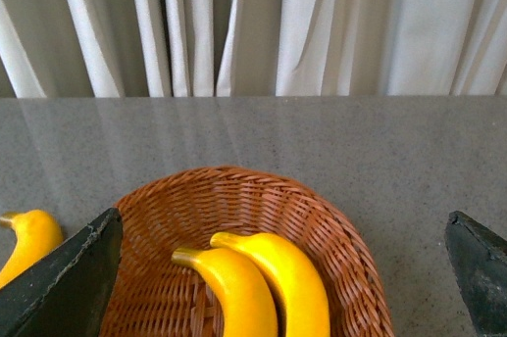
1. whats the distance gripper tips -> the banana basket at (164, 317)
~264 millimeters
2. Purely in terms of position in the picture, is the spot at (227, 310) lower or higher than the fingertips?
lower
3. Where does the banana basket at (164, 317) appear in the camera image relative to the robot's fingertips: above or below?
below
